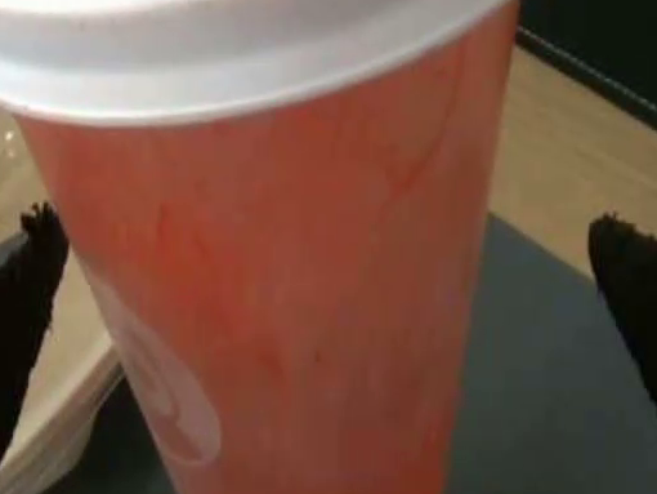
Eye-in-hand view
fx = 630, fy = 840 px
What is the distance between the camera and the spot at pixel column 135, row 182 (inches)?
2.7 in
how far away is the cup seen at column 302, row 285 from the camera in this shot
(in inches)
3.0 in
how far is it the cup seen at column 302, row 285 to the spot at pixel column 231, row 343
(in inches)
0.5 in
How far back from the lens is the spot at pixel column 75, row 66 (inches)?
2.1 in
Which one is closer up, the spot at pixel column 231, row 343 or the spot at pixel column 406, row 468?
The spot at pixel column 231, row 343
